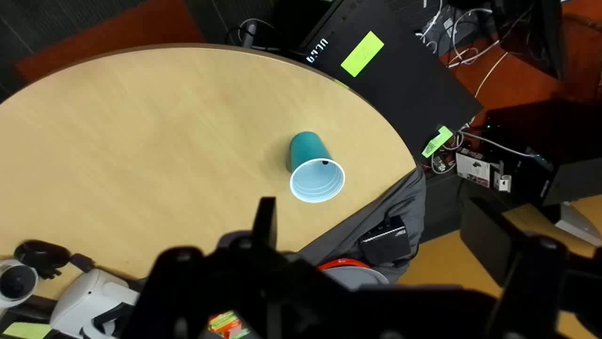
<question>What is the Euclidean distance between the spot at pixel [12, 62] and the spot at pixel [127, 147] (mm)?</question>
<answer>895</answer>
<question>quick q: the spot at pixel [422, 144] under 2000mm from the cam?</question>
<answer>Yes</answer>
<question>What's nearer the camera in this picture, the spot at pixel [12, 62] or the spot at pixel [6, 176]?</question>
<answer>spot at pixel [6, 176]</answer>
